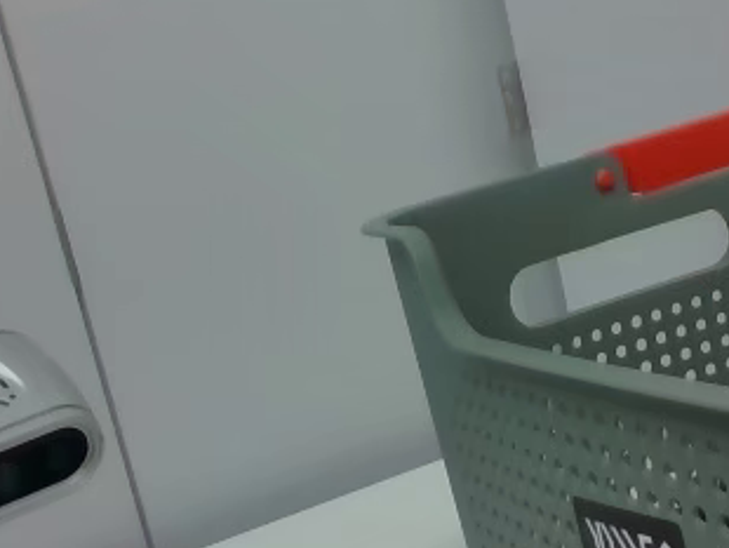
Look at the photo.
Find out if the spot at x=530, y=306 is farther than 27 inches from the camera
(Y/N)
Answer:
Y
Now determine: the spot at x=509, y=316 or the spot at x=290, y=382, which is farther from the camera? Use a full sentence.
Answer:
For the spot at x=509, y=316 versus the spot at x=290, y=382, the deeper object is the spot at x=290, y=382.
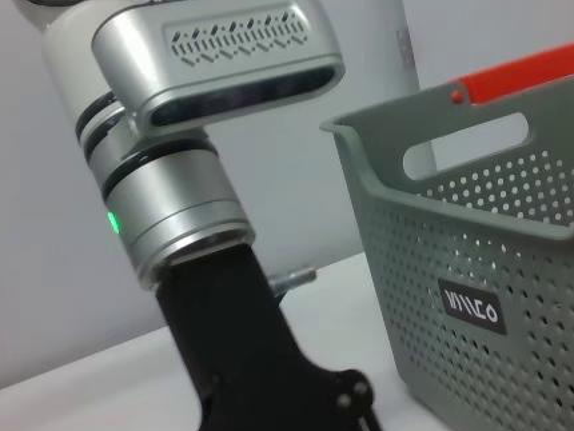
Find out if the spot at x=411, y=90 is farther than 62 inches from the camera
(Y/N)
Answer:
N
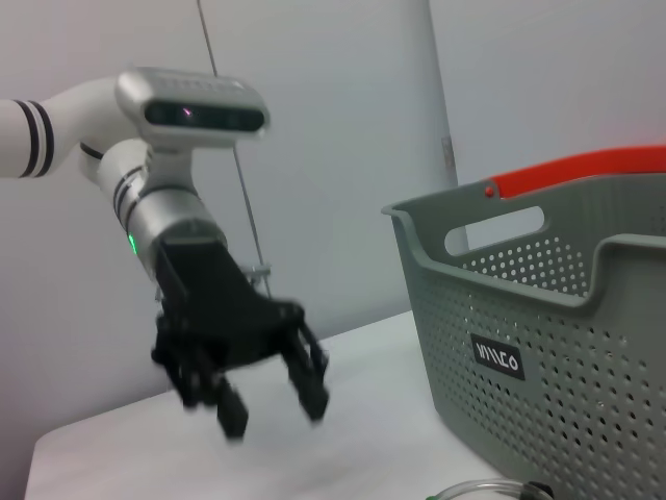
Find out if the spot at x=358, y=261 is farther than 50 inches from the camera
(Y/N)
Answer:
N
